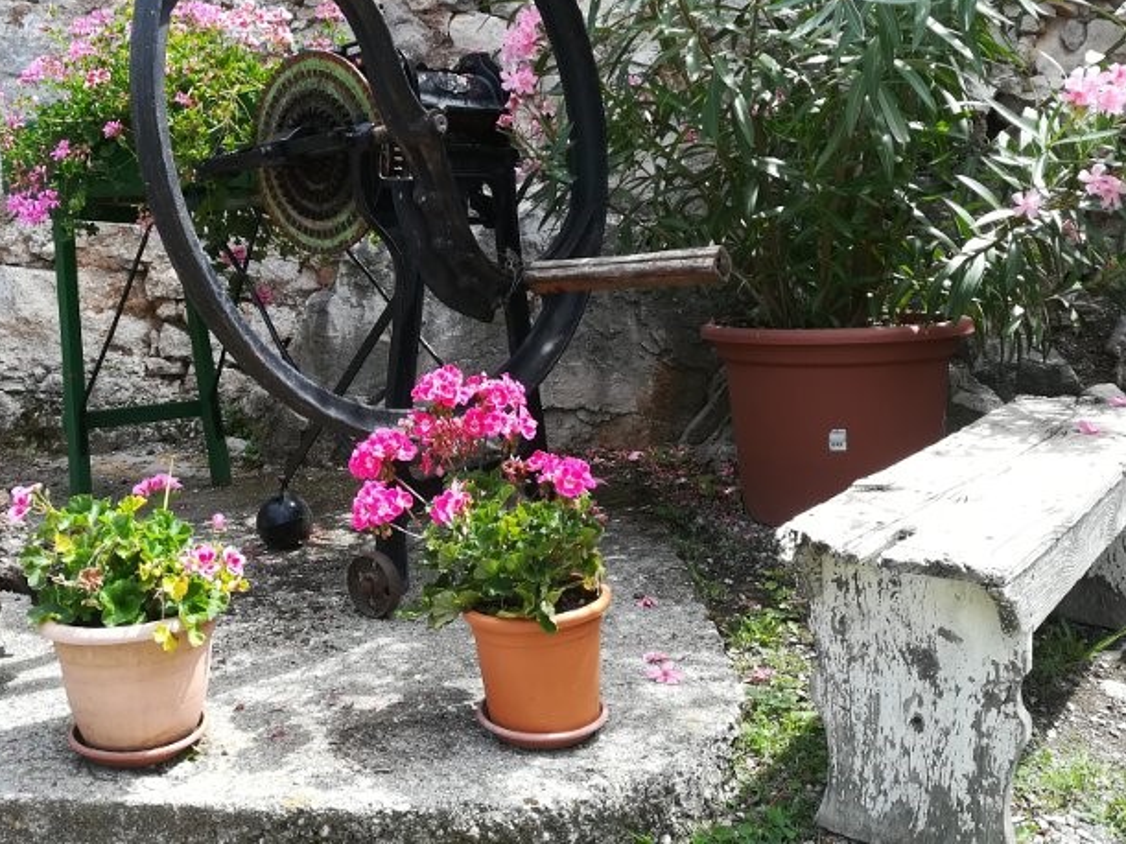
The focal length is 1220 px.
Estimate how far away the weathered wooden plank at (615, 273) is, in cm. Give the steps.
Edges: (526, 282), (729, 263)
Real size ≈ 36.2 cm
Size in the image = √((729 - 526)² + (282 - 263)²) = 204 px
Depth = focal length × real size / size in the image = 1220 × 36.2 / 204 = 216.5 cm
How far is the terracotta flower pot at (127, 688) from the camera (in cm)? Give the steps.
Edges: (41, 631), (214, 631)
Real size ≈ 24.6 cm
Size in the image = 214 - 41 = 173 px
Depth = focal length × real size / size in the image = 1220 × 24.6 / 173 = 173.5 cm
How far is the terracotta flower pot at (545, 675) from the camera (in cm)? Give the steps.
Edges: (606, 585), (485, 726)
Real size ≈ 26.9 cm
Size in the image = √((606 - 485)² + (726 - 585)²) = 186 px
Depth = focal length × real size / size in the image = 1220 × 26.9 / 186 = 176.4 cm
